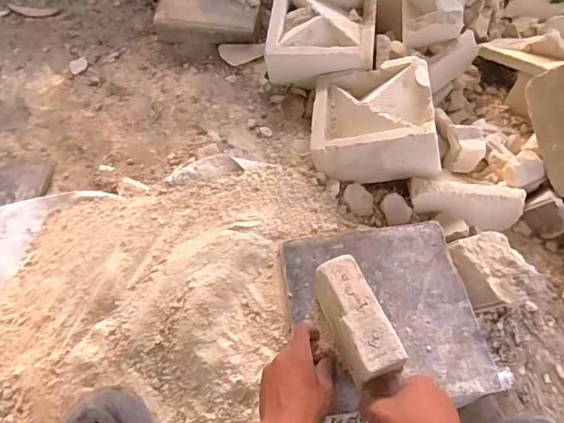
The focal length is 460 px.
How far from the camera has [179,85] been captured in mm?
908

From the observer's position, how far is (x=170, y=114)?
0.868m

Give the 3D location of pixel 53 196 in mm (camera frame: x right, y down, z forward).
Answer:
(-384, -25, 776)

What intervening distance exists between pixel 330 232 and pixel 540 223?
1.124 ft

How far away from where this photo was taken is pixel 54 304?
0.646 m

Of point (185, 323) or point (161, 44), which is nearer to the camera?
point (185, 323)

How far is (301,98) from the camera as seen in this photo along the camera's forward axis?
884 mm

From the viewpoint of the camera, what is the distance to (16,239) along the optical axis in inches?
28.82

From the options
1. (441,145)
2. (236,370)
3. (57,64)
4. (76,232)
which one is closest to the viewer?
(236,370)

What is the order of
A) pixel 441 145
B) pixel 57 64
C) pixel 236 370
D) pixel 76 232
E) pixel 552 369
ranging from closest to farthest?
pixel 236 370, pixel 552 369, pixel 76 232, pixel 441 145, pixel 57 64

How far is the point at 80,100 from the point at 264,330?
584 millimetres

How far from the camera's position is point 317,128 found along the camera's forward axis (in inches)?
30.42

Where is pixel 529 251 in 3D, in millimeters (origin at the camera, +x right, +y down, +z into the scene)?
(414, 66, 759)

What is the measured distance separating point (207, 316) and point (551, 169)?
589mm

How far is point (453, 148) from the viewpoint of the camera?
0.772m

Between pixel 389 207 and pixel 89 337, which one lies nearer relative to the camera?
pixel 89 337

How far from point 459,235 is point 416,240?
0.231 feet

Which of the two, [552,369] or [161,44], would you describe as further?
[161,44]

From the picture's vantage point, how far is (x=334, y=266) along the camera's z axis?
0.543m

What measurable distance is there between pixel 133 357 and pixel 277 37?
0.596m

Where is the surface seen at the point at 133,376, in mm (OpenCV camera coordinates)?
(-188, 210, 593)

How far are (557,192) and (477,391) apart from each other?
0.367m

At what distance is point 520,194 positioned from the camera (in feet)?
2.271
